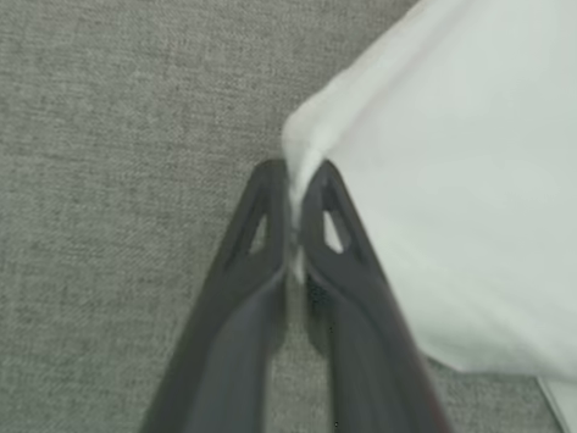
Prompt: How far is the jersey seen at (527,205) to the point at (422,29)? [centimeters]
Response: About 5.1 centimeters.

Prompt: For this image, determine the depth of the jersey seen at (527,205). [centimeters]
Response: About 14.9 centimeters.

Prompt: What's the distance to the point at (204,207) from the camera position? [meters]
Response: About 0.138 meters.

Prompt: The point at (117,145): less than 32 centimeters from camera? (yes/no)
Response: Yes.

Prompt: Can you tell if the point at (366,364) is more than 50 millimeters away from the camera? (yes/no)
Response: Yes.

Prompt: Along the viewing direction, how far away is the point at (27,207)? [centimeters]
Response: About 13.1 centimeters.

